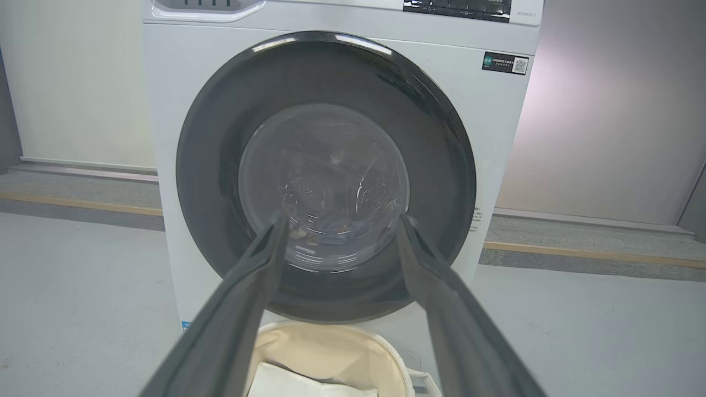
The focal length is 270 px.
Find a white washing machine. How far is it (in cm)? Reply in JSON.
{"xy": [337, 103], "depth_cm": 39.6}
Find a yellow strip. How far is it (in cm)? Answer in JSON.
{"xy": [106, 207], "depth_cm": 128.6}
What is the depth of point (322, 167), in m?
0.470
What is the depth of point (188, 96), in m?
0.413
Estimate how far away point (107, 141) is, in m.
1.328
